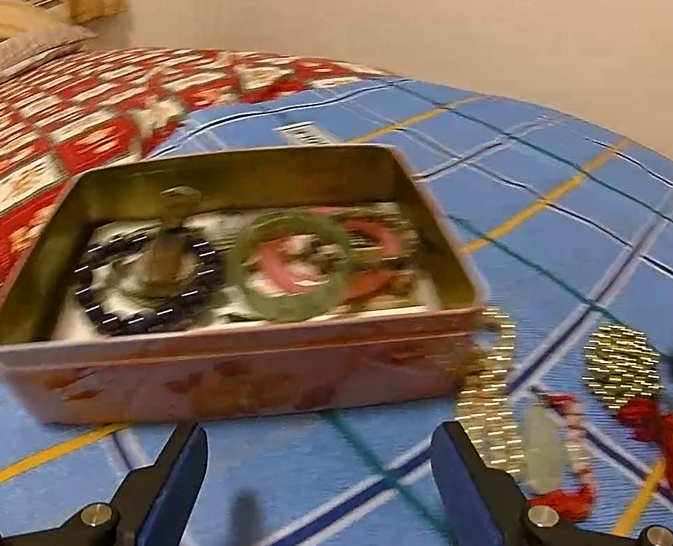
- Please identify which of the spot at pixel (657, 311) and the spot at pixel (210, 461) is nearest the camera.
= spot at pixel (210, 461)
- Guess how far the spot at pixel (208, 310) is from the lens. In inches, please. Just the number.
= 8.0
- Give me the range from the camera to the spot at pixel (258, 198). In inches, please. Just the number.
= 10.6
